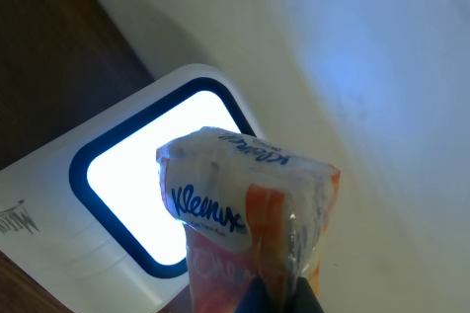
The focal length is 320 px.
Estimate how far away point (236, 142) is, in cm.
10.5
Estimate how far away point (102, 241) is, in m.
0.138
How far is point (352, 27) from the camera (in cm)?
16.6
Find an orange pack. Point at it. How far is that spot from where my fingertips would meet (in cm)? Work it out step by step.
Where the fingertips would meet: at (276, 294), depth: about 9.5 cm
Orange pack: at (251, 193), depth: about 8.9 cm
Forward = object depth - fingertip depth = 8.9 - 9.5 = -0.6 cm
Right of the fingertips: about -0.7 cm
Down from the fingertips: about -3.0 cm
Distance = sqrt(forward^2 + right^2 + down^2) = sqrt((-0.6)^2 + (-0.7)^2 + (-3.0)^2) = 3.1 cm
